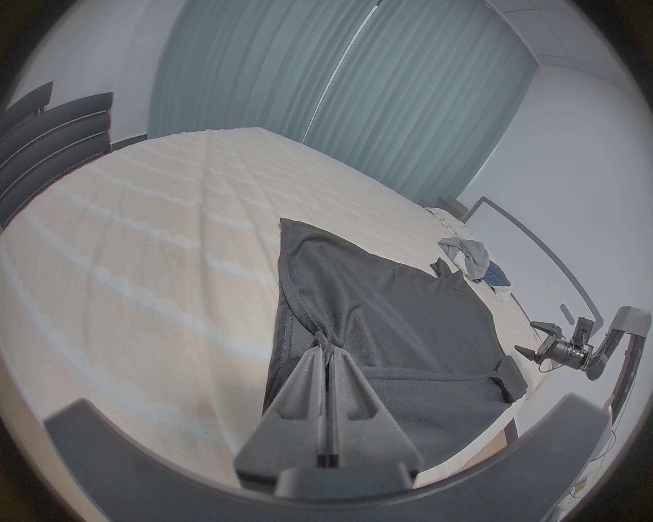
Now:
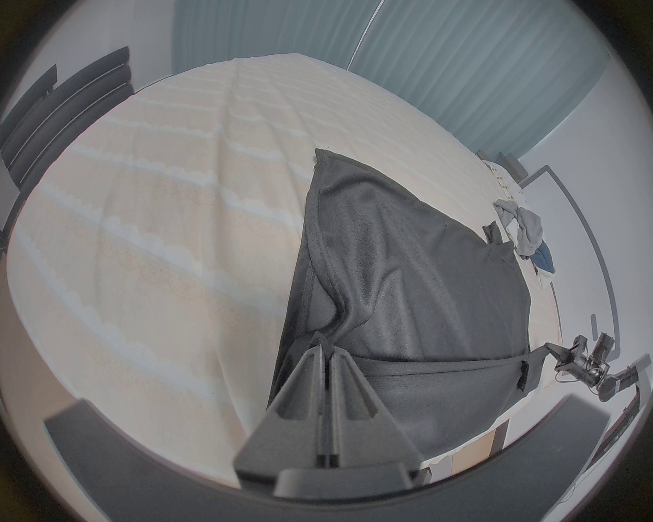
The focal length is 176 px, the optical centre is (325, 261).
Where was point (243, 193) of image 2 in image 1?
[222, 257]
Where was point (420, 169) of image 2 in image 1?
[368, 227]
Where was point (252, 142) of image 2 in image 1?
[227, 213]
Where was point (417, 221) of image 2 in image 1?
[369, 270]
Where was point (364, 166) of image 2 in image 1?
[319, 230]
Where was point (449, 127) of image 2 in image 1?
[393, 185]
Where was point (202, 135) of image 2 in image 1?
[183, 204]
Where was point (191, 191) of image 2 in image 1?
[177, 253]
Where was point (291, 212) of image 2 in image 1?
[263, 272]
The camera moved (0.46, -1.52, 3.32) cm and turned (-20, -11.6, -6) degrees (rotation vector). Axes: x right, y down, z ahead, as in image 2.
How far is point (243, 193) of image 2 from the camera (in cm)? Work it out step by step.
Same point in image 1: (222, 257)
Lens distortion: too large to triangulate
Depth by eye ≈ 15.3 cm
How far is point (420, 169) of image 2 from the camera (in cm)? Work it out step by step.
Same point in image 1: (368, 227)
Lens distortion: too large to triangulate
Depth by eye ≈ 31.7 cm
